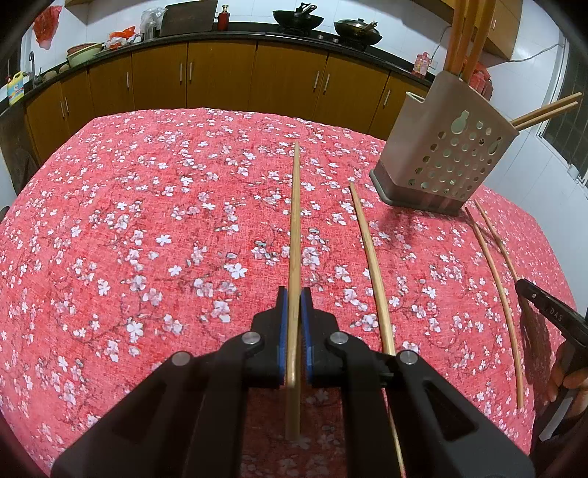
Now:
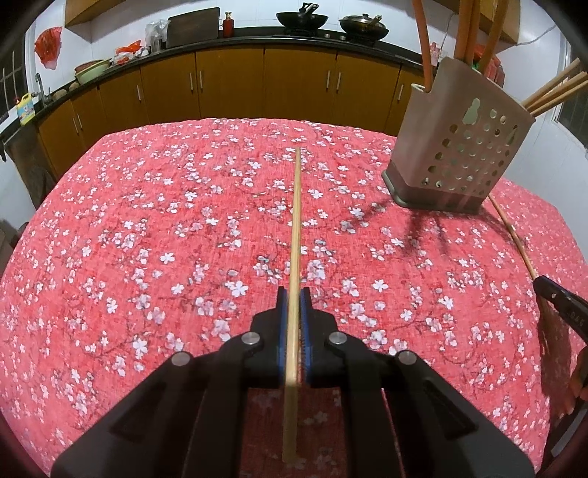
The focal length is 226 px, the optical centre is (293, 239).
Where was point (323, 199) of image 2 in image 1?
[316, 192]
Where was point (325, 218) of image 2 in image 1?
[318, 209]
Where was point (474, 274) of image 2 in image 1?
[455, 269]
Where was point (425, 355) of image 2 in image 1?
[413, 338]
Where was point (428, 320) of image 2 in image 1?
[414, 307]
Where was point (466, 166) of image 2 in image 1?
[451, 170]
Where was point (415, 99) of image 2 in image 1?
[407, 107]
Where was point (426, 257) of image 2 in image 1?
[411, 250]
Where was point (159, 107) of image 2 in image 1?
[146, 95]
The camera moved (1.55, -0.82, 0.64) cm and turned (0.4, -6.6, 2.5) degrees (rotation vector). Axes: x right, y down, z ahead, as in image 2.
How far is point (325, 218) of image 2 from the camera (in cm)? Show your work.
Same point in image 1: (318, 209)
Lens distortion: small
Corrected for the turn = (318, 209) rotated by (-0.4, 6.6, -2.5) degrees = (343, 208)
Shift in x = 343 - 325 = 18 px
Pixels from centre = 343 - 293 = 50 px
Depth = (focal length * move right - pixels from centre * move ahead) / shift = (226 * 1.55 - 50 * 0.64) / 18 = (350.3 - 32) / 18 = 318.3 / 18 = 17.7 cm
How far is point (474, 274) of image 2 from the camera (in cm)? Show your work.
Same point in image 1: (455, 269)
Lens distortion: too large to triangulate
Depth by eye ~ 14.8 cm
